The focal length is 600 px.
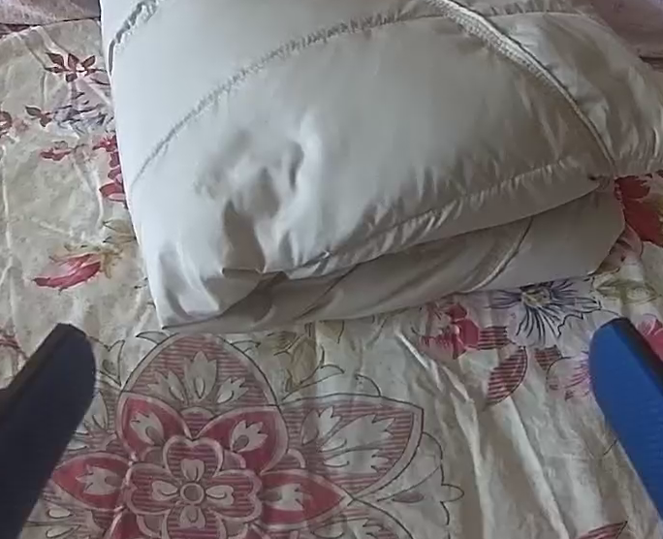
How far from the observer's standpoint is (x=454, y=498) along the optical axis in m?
0.239

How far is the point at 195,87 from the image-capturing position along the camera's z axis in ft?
0.820

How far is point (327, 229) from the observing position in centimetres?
22.9

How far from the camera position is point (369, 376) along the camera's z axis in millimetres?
275

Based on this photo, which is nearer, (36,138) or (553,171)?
(553,171)

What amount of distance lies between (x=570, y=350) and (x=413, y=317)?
8.5cm

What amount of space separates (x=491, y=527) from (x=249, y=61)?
227 mm

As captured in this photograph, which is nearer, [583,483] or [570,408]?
[583,483]

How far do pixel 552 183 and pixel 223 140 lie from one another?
0.484 feet

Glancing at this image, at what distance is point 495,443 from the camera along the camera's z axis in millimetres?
258

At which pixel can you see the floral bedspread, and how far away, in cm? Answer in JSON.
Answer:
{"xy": [205, 502], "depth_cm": 23.1}

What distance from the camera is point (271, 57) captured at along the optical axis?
245 millimetres

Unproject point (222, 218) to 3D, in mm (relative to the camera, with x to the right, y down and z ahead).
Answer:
(-43, -19, 230)

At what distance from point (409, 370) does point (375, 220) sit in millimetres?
85

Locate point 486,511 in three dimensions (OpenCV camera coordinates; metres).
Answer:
(0.065, 0.107, 0.237)

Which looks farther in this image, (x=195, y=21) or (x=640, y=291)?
(x=640, y=291)

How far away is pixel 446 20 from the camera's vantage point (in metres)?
0.267

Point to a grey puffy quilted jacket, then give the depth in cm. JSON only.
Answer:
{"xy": [350, 102], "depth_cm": 23.3}

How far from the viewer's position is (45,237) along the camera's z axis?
0.992 ft
